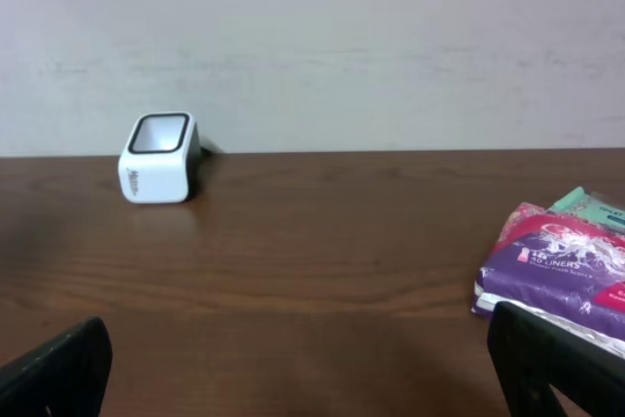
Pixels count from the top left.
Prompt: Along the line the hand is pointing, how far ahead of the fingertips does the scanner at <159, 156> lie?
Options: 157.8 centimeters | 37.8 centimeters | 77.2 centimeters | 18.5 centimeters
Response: 37.8 centimeters

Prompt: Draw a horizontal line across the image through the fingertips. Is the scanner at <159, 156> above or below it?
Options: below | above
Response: above

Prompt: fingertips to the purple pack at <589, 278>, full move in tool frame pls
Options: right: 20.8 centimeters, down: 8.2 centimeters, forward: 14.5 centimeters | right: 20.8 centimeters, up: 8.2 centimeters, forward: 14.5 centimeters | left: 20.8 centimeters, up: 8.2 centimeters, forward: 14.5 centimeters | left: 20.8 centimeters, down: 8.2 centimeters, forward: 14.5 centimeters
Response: right: 20.8 centimeters, down: 8.2 centimeters, forward: 14.5 centimeters

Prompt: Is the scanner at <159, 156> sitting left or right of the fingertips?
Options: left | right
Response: left

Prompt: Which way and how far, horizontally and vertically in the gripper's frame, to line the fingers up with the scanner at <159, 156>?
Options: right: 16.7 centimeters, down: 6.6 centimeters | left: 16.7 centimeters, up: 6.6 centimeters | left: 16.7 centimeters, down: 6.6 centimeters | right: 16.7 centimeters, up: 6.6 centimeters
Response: left: 16.7 centimeters, down: 6.6 centimeters

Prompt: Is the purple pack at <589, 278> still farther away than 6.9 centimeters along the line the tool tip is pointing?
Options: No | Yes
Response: Yes

